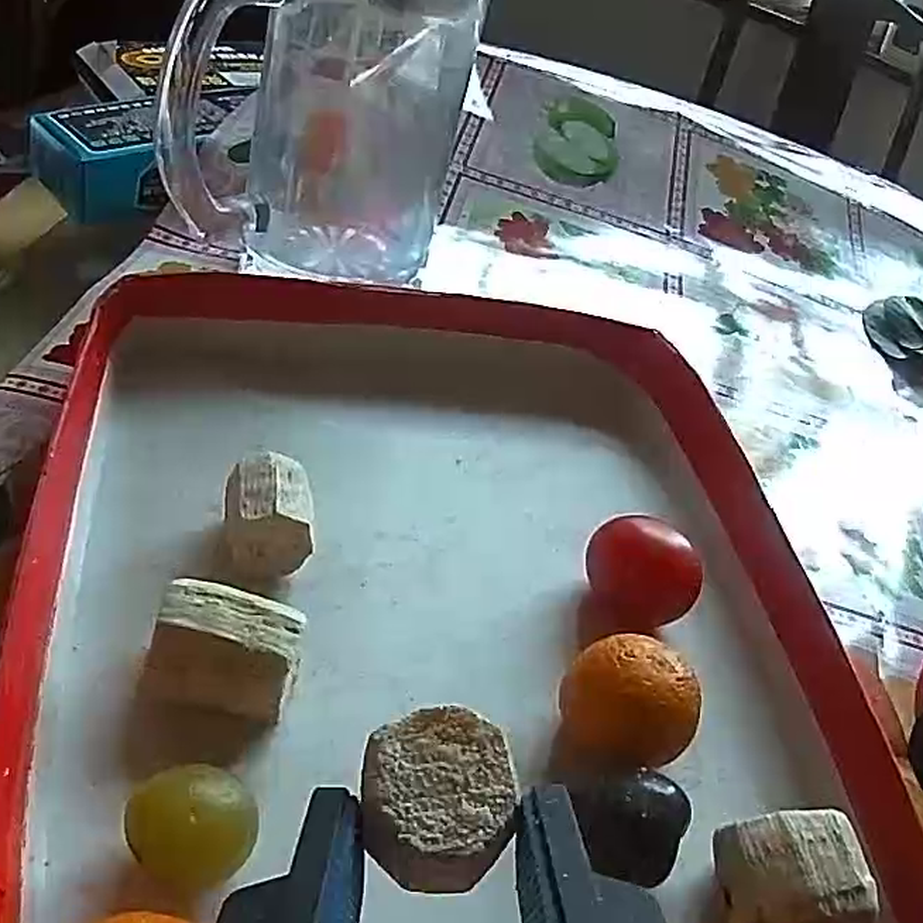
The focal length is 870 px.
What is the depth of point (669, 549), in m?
0.235
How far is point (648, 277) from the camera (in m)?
0.409
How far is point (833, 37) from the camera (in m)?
1.171
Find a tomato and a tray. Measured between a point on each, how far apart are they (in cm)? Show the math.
Tomato: at (647, 570), depth ≈ 23.3 cm
Tray: at (466, 442), depth ≈ 28.8 cm
Difference across the image ≈ 6.5 cm
Depth difference = 28.8 − 23.3 = 5.5 cm
Total distance = √(difference across the image² + depth difference²) = √(6.5² + 5.5²) = 8.5 cm
